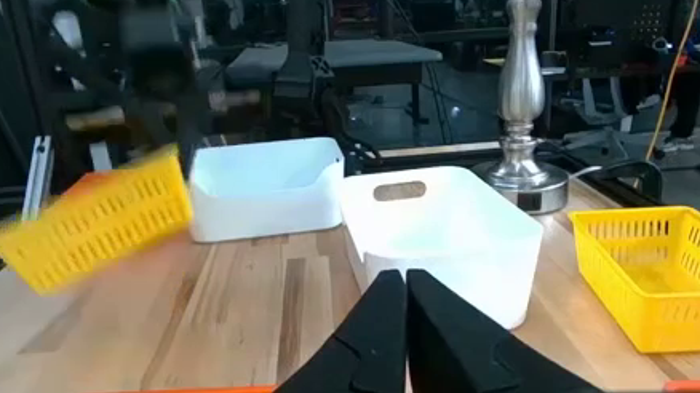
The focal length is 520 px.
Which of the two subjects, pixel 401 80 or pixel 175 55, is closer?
pixel 175 55

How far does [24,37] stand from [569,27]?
96.46 inches

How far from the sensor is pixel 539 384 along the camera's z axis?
60mm

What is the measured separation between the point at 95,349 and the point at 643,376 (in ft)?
1.391

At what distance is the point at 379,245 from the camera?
0.572 metres

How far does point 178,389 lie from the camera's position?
37.6 centimetres

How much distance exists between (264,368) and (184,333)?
94 millimetres

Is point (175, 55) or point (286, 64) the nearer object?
point (175, 55)

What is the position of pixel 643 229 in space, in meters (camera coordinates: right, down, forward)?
(0.276, 0.031, 0.480)

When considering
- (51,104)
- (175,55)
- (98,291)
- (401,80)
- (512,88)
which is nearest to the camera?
(175,55)

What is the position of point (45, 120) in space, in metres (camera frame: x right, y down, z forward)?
(-0.438, -0.109, 0.750)

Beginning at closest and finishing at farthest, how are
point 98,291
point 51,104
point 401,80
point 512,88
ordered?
point 98,291
point 512,88
point 51,104
point 401,80

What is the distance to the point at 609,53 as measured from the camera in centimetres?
256.8

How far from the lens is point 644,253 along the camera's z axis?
0.486 m

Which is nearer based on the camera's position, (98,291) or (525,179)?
(98,291)

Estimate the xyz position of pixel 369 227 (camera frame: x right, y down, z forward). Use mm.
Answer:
(22, 34, 570)

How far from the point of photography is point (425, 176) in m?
0.563

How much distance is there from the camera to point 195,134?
46.0 cm

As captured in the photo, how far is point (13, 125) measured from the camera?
3.045 metres

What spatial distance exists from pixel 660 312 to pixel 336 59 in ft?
3.489

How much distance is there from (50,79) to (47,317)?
0.404 m

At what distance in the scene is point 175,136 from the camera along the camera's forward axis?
0.458 metres

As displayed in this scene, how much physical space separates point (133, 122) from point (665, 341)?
0.458 metres
